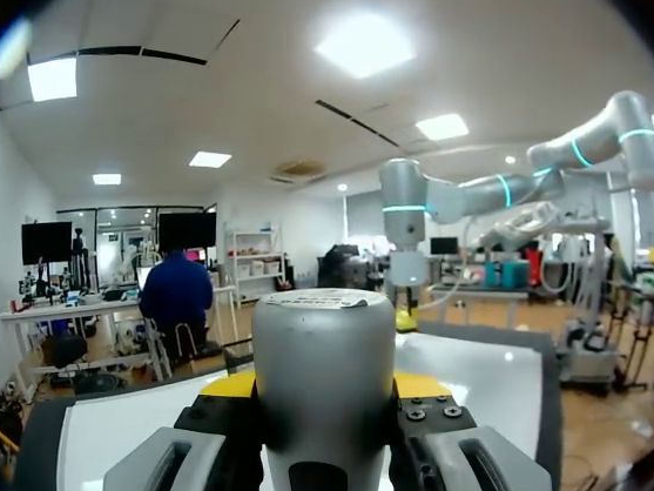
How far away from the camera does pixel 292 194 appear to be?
5.75 meters

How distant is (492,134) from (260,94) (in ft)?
10.37

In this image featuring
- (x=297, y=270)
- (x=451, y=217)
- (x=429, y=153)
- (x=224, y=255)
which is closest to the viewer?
(x=451, y=217)

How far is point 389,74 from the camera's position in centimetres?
190.3

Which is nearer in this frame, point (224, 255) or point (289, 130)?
point (289, 130)

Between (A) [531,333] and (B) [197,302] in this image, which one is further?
(B) [197,302]

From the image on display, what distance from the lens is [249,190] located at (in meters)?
5.19

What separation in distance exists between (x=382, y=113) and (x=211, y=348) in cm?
330.3

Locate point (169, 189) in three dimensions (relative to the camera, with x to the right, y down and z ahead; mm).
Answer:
(-3407, -1286, 4550)

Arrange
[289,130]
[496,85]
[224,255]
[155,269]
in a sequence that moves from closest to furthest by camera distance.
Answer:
1. [155,269]
2. [496,85]
3. [289,130]
4. [224,255]

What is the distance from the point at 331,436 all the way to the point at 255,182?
537.9cm

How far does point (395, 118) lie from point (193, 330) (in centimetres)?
310.0

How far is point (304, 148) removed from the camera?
3668mm

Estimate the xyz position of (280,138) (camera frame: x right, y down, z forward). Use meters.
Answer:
(-0.657, -1.524, 3.240)

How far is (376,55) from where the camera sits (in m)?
1.57

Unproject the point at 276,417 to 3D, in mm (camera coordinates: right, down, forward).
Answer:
(-18, 60, 71)

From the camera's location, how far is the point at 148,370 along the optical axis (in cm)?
141.3

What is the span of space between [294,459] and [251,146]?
385.7 cm

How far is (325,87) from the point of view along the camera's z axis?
2160 millimetres

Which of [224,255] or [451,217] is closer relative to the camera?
[451,217]

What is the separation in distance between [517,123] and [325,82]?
256.3 centimetres

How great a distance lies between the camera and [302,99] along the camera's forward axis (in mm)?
2348

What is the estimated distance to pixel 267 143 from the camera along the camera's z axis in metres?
3.40
